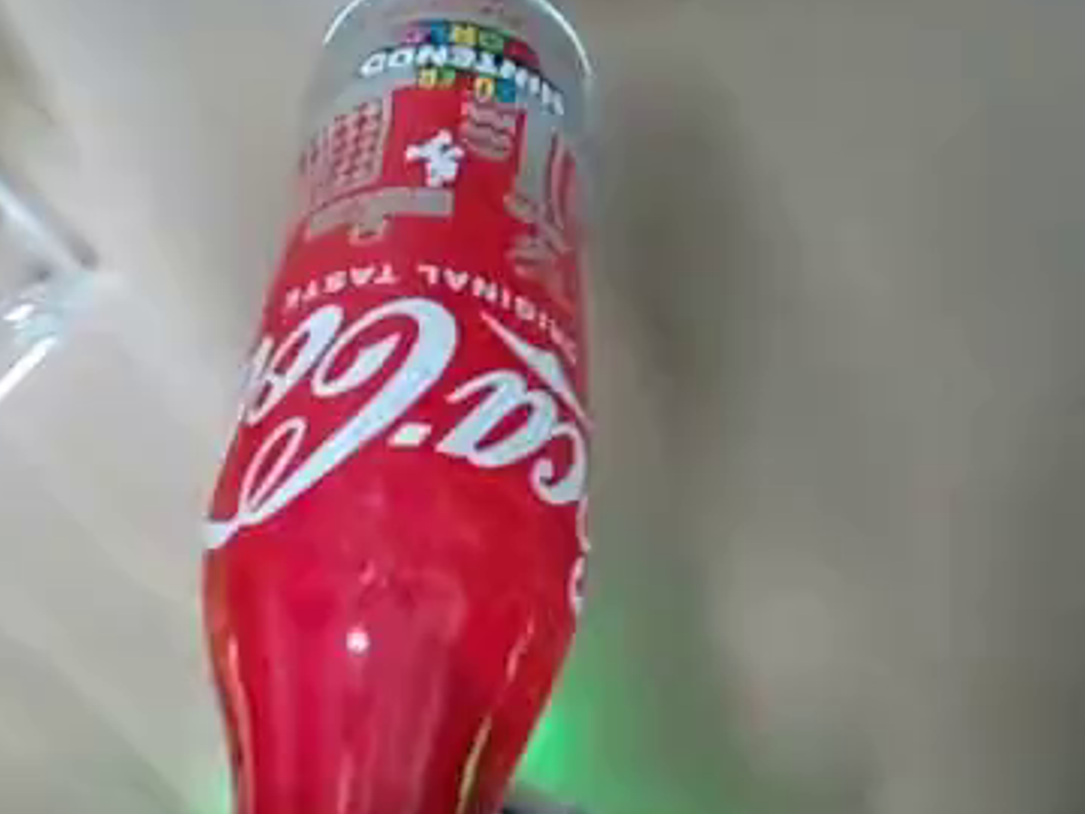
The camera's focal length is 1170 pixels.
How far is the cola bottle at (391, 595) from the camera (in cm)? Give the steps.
True span ≈ 4.7 cm
Opposite edges: (204, 572), (575, 619)
Span in pixels = √((575 − 204)² + (619 − 572)²) = 374 px
Depth = focal length × true span / span in pixels = 1170 × 4.7 / 374 = 14.7 cm
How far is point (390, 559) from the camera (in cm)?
13.6
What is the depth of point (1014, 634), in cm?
44.4
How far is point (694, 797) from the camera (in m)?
0.59
